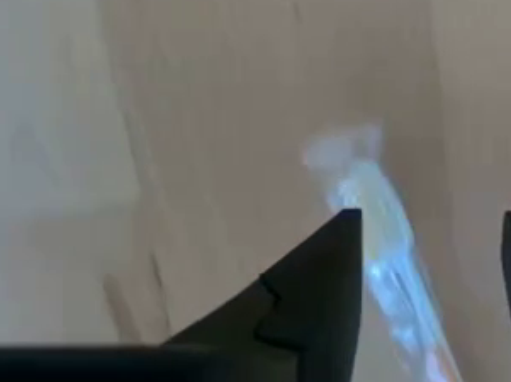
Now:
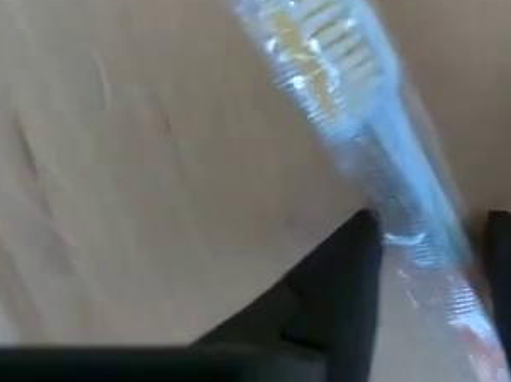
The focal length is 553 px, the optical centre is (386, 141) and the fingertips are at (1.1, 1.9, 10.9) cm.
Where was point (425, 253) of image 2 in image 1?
[412, 339]
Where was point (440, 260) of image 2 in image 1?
[422, 342]
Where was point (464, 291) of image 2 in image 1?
[436, 363]
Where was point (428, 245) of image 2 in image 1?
[415, 334]
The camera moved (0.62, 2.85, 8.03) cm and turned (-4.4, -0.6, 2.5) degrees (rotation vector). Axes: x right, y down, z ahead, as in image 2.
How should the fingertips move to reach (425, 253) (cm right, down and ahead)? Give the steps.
Match in image 1: (412, 339)
Lens distortion: small
Without the rotation = (412, 339) rotated by (4.4, 0.6, -2.5) degrees = (425, 291)
Parallax in y = 291 - 253 = 38 px
Pixels from centre = 291 - 141 = 150 px
Depth = (focal length · move down - pixels from centre · move ahead) / parallax = (553 · 2.85 - 150 · 8.03) / 38 = (1576.05 - 1204.5) / 38 = 371.55 / 38 = 9.8 cm
Right of the camera = (x - centre x) · depth / focal length = (425 - 386) · 9.8 / 553 = 0.7 cm
Down from the camera = (y - centre y) · depth / focal length = (253 - 141) · 9.8 / 553 = 2.0 cm
From the fingertips = (right, down, depth) - fingertips = (0.7, 2.0, 9.8) - (1.1, 1.9, 10.9) = (-0.4, 0.1, -1.1) cm
Is that point where the fingertips would close? yes
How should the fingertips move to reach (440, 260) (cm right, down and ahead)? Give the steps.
Match in image 1: (422, 342)
Lens distortion: small, but the point shifts too little to triangulate reliably
Depth ≈ 9.8 cm
Right of the camera = (x - centre x) · depth / focal length = (440 - 386) · 9.8 / 553 = 1.0 cm
Down from the camera = (y - centre y) · depth / focal length = (260 - 141) · 9.8 / 553 = 2.1 cm
From the fingertips = (right, down, depth) - fingertips = (1.0, 2.1, 9.8) - (1.1, 1.9, 10.9) = (-0.1, 0.2, -1.1) cm
Is that point where the fingertips would close? yes
